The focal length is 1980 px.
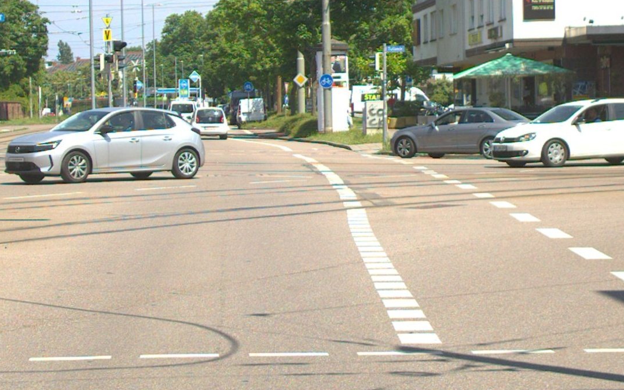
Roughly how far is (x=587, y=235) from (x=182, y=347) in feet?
34.4

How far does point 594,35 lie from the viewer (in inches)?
2936

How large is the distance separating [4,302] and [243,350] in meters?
3.54

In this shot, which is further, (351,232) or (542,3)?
(542,3)

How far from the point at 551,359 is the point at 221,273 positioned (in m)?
6.33

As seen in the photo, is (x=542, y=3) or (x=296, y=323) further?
(x=542, y=3)

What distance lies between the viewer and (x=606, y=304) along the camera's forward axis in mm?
14769

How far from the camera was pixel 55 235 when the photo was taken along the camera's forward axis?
22717 millimetres

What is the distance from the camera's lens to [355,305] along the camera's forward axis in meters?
14.9

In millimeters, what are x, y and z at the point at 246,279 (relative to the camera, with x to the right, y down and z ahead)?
(-564, 719, 17012)

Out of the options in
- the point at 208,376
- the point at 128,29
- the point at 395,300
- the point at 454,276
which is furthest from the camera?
the point at 128,29

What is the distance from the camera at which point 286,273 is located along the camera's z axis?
17.7 meters

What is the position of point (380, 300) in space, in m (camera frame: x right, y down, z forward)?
(0.52, 0.80, 15.19)

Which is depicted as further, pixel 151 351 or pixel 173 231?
pixel 173 231

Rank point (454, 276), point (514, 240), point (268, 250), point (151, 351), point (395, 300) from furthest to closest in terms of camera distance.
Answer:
1. point (514, 240)
2. point (268, 250)
3. point (454, 276)
4. point (395, 300)
5. point (151, 351)

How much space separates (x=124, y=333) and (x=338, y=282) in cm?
375

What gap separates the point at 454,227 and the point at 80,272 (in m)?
6.88

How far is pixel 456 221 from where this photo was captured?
2443cm

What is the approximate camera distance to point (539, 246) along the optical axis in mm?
20451

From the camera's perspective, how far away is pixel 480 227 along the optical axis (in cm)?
2352

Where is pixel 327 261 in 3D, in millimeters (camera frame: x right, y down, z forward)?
(149, 636, 19038)

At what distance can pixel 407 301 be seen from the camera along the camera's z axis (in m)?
15.1

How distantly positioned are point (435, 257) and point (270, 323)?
581 centimetres
